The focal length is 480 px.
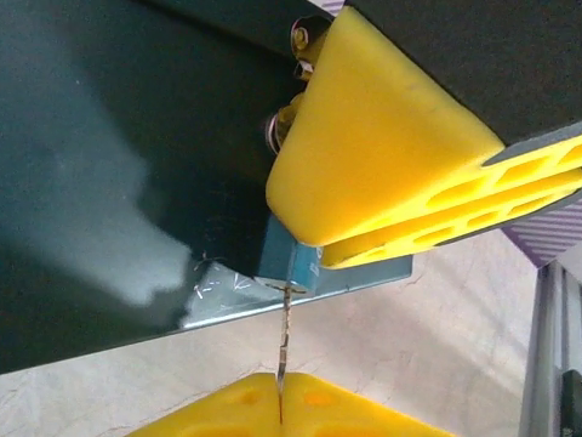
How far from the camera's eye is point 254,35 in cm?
10.6

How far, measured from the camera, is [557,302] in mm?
512

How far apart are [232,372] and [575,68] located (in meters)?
0.189

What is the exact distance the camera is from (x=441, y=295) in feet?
1.227

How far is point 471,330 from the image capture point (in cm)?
36.9

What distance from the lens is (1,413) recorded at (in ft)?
0.505

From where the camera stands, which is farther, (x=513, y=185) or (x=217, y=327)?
(x=217, y=327)

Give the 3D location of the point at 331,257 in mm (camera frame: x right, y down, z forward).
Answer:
(8, 8, 101)

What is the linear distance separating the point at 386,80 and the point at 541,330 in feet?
1.477

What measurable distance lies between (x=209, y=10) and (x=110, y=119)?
3.2 cm

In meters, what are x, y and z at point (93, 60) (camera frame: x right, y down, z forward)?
(-0.036, -0.029, 0.086)

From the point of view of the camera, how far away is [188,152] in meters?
0.099

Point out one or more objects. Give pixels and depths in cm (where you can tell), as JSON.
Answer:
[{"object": "tin", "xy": [55, 134]}, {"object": "metal rail", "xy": [561, 364], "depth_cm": 42.6}, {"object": "pale table", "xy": [406, 340], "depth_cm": 31.1}, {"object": "padlock", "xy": [290, 266], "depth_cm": 9.5}, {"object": "key", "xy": [284, 338]}]

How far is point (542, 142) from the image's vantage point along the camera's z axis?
6.8cm

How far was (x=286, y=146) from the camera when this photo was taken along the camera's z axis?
3.47 inches

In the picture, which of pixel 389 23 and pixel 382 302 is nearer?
pixel 389 23

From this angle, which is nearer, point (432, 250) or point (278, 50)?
point (278, 50)

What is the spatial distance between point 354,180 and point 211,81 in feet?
0.138
